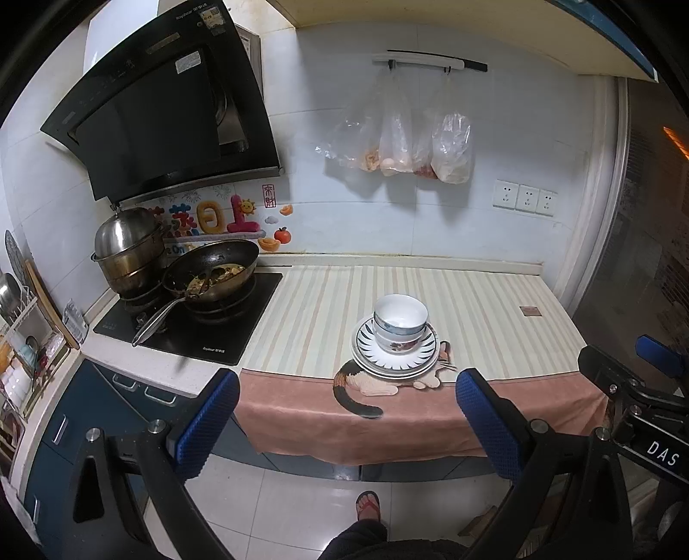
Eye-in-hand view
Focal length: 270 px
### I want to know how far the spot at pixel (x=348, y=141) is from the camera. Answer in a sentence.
The spot at pixel (x=348, y=141) has a depth from the camera of 60.9 centimetres.

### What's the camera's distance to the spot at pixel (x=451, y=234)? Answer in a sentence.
The camera sees the spot at pixel (x=451, y=234) at a depth of 81.9 centimetres.

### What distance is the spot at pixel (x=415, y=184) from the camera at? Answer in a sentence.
In this image, the depth of the spot at pixel (x=415, y=184) is roughly 73.3 centimetres.

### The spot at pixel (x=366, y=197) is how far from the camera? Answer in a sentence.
The scene depth at the spot at pixel (x=366, y=197) is 77.7 centimetres.

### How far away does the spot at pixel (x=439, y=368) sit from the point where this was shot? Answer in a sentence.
The camera's distance to the spot at pixel (x=439, y=368) comes out to 55.3 centimetres.

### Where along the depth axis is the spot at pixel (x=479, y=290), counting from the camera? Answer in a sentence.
The spot at pixel (x=479, y=290) is at a depth of 78.1 centimetres.

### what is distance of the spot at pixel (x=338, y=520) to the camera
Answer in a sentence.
The spot at pixel (x=338, y=520) has a depth from the camera of 79.8 centimetres.

